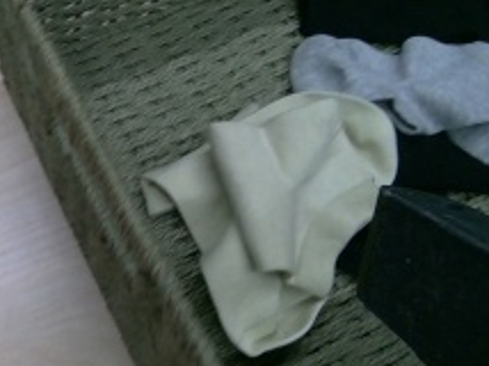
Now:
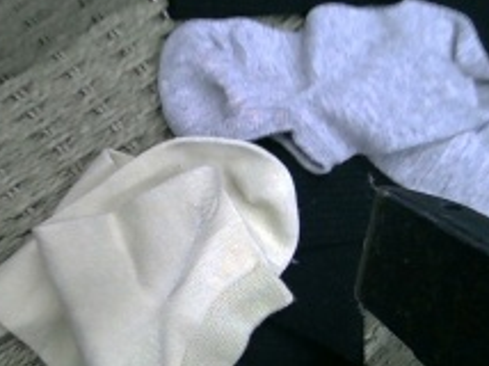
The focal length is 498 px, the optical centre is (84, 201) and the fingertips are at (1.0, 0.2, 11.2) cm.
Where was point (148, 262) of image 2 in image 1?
[288, 155]
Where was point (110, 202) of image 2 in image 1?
[260, 123]
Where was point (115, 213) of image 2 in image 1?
[264, 128]
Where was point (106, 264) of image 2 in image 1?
[258, 150]
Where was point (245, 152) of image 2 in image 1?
[358, 105]
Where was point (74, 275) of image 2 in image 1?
[235, 153]
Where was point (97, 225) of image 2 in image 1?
[252, 129]
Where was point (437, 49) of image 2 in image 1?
out of view
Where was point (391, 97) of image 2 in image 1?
[470, 91]
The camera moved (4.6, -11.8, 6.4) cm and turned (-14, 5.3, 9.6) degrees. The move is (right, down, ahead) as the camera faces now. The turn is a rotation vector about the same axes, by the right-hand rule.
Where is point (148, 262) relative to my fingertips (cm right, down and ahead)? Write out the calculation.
In image 1: (288, 155)
Lens distortion: small
Corrected for the turn = (288, 155) rotated by (14, -5.3, -9.6) degrees = (226, 0)
Disparity in y = 0 - 262 = -262 px
Pixels from centre = 0 - 201 = -201 px
Depth = (focal length * move down - pixels from centre * move ahead) / disparity = (498 * (-11.8) - (-201) * 6.4) / (-262) = (-5876.4 - (-1286.4)) / (-262) = -4590 / (-262) = 17.5 cm
Right of the camera = (x - centre x) * depth / focal length = (148 - 84) * 17.5 / 498 = 2.2 cm
Down from the camera = (y - centre y) * depth / focal length = (262 - 201) * 17.5 / 498 = 2.1 cm
From the fingertips = (right, down, depth) - fingertips = (2.2, 2.1, 17.5) - (1.0, 0.2, 11.2) = (1.2, 1.9, 6.3) cm
Between the fingers? no
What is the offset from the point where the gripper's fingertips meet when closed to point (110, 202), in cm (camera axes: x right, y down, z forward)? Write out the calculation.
In image 1: (260, 123)
Lens distortion: small
Corrected for the turn = (260, 123) rotated by (14, -5.3, -9.6) degrees = (195, -32)
Disparity in y = -32 - 202 = -234 px
Pixels from centre = -32 - 201 = -233 px
Depth = (focal length * move down - pixels from centre * move ahead) / disparity = (498 * (-11.8) - (-233) * 6.4) / (-234) = (-5876.4 - (-1491.2)) / (-234) = -4385.2 / (-234) = 18.7 cm
Right of the camera = (x - centre x) * depth / focal length = (110 - 84) * 18.7 / 498 = 1.0 cm
Down from the camera = (y - centre y) * depth / focal length = (202 - 201) * 18.7 / 498 = 0.0 cm
From the fingertips = (right, down, depth) - fingertips = (1.0, 0.0, 18.7) - (1.0, 0.2, 11.2) = (0.0, -0.2, 7.5) cm
Between the fingers? no
